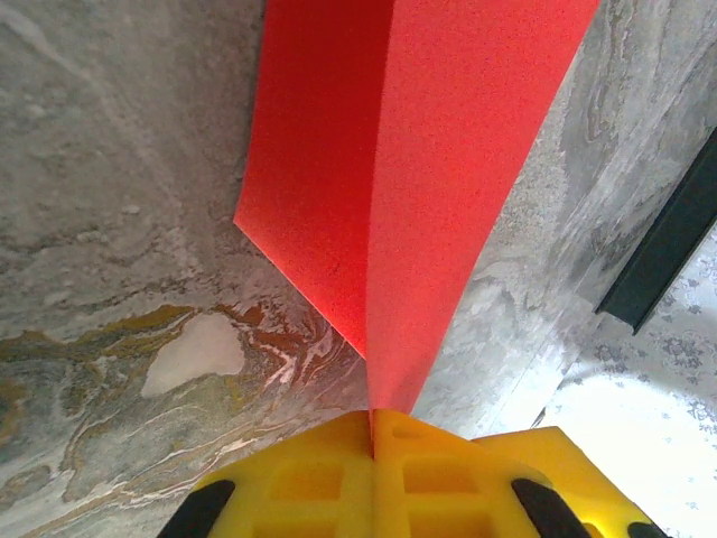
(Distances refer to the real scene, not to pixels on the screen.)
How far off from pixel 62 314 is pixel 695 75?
31.4cm

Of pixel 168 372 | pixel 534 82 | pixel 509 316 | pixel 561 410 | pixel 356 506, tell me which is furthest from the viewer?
pixel 561 410

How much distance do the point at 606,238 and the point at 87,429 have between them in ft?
1.05

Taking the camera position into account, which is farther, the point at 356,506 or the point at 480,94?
the point at 480,94

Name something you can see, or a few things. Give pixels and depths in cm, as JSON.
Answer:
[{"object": "worktop", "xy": [101, 224], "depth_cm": 5.8}]

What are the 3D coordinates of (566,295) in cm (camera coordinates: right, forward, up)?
(14.3, 30.9, -1.8)

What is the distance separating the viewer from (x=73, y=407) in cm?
7.0

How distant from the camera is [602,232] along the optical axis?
0.938ft

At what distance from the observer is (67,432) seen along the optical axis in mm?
71

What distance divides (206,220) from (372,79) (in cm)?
3.4

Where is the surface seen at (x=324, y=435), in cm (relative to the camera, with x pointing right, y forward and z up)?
(-0.7, 7.7, -2.9)

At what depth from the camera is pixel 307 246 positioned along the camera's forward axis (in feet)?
0.26

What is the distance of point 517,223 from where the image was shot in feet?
0.55

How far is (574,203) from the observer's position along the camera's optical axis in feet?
0.68

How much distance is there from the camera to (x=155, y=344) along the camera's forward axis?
7.5 centimetres

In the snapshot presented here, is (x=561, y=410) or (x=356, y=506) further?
(x=561, y=410)

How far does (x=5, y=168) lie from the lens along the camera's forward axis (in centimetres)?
4.8

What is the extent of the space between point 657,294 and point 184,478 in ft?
1.56
